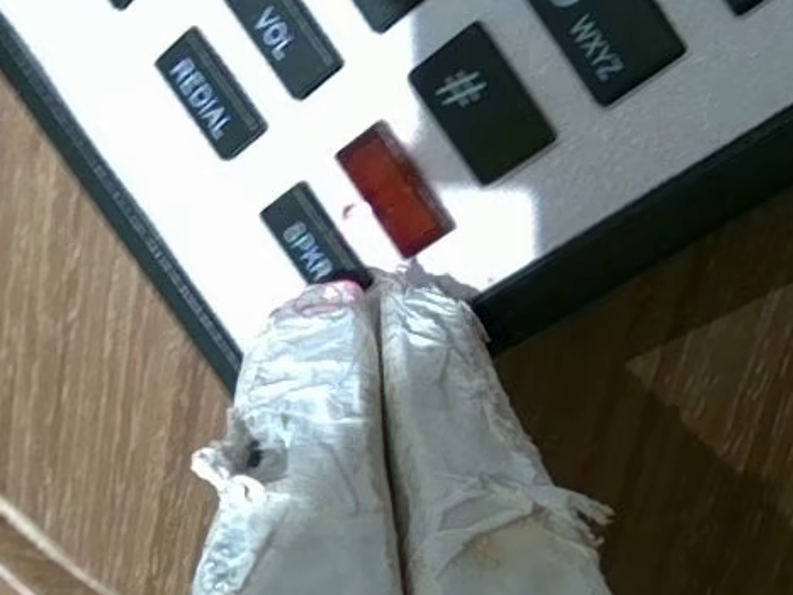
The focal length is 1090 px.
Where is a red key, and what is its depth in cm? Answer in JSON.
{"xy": [396, 189], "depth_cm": 12.5}
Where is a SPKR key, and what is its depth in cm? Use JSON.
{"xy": [309, 243], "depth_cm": 13.4}
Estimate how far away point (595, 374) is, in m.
0.16
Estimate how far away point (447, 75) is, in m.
0.12
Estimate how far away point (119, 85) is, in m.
0.14
